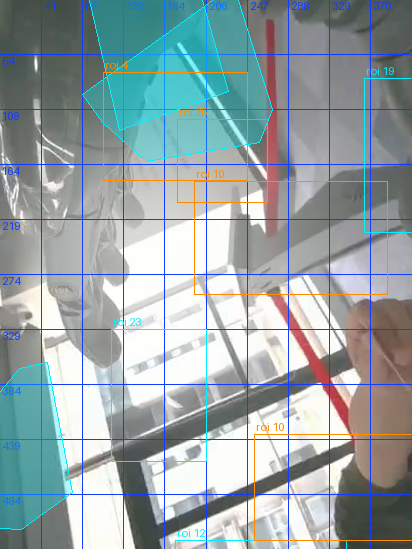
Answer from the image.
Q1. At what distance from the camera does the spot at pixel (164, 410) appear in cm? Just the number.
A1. 317

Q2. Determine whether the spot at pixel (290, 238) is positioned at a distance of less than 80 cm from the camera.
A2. no

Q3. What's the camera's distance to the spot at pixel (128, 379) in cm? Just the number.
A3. 332

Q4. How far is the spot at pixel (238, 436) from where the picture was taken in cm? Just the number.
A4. 302

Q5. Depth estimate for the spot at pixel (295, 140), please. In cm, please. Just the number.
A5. 279

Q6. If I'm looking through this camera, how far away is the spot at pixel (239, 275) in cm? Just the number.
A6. 116

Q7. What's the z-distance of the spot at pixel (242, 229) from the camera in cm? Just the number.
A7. 119

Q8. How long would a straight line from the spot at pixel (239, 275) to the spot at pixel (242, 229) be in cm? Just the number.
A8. 15

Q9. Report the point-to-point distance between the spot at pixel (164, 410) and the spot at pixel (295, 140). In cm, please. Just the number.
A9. 243

